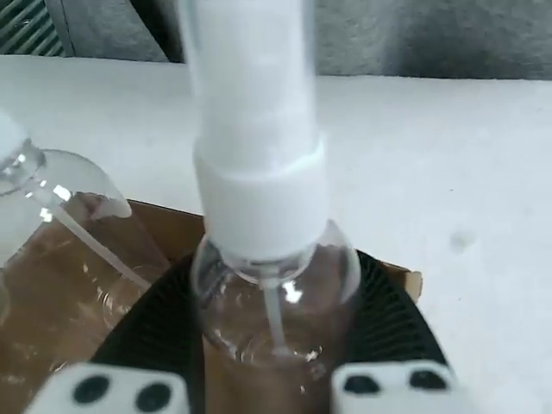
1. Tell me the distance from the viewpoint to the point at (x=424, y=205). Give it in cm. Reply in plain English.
Looking through the camera, the point at (x=424, y=205) is about 21 centimetres away.
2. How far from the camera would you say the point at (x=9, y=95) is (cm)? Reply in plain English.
The point at (x=9, y=95) is at a depth of 28 centimetres.
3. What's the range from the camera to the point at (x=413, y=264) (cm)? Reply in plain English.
In this image, the depth of the point at (x=413, y=264) is roughly 19 centimetres.
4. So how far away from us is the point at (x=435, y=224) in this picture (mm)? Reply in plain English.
The distance between the lens and the point at (x=435, y=224) is 199 millimetres.
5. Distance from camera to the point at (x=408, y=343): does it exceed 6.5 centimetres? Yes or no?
yes
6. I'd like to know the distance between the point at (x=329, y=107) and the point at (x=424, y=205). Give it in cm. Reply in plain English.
The actual distance between the point at (x=329, y=107) and the point at (x=424, y=205) is close to 9 centimetres.
